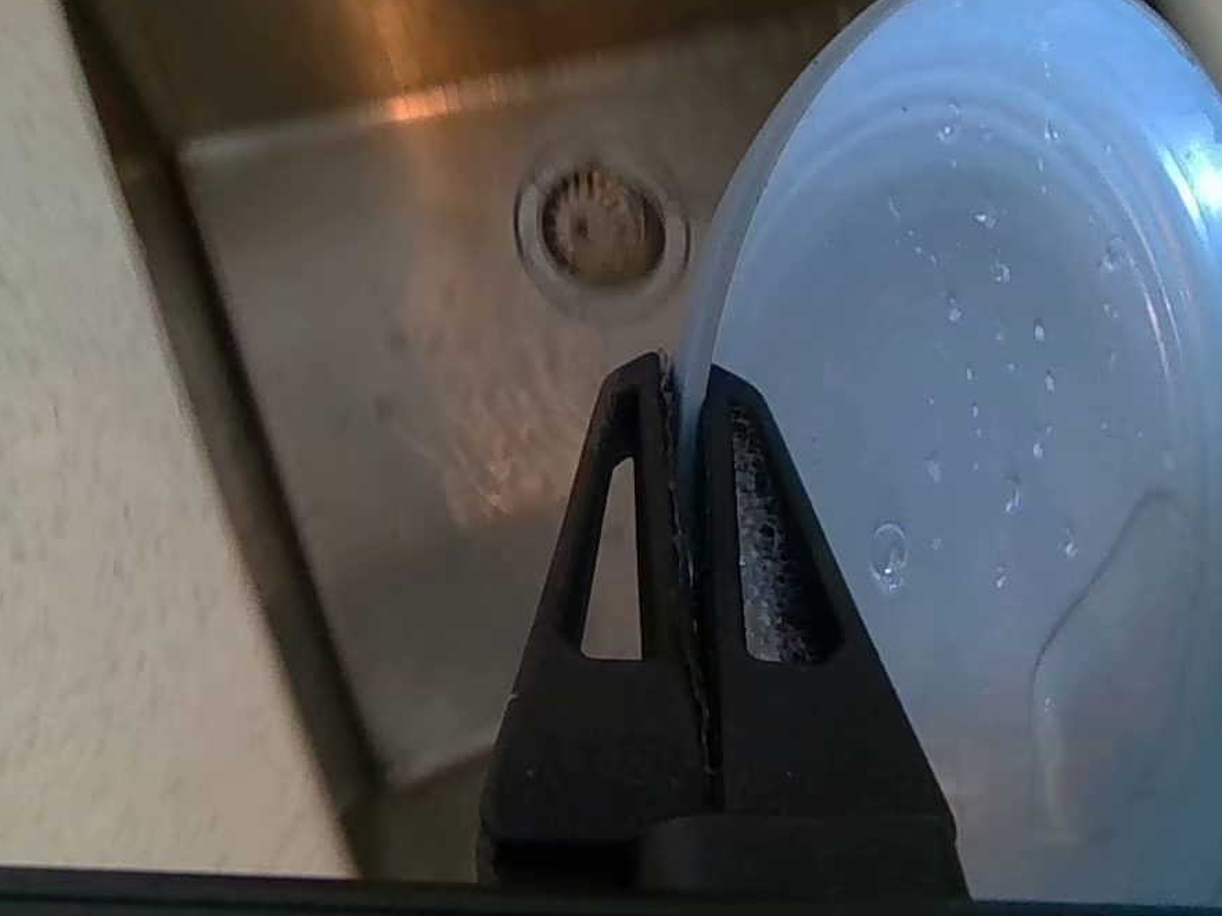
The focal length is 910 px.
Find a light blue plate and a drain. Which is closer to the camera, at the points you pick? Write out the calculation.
Light blue plate: pixel (995, 301), depth ≈ 19.2 cm
Drain: pixel (600, 225), depth ≈ 61.7 cm
Depths: 19.2 < 61.7
Closer: light blue plate
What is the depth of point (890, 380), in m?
0.18
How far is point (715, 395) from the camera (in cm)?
11.9
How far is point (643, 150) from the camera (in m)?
0.64
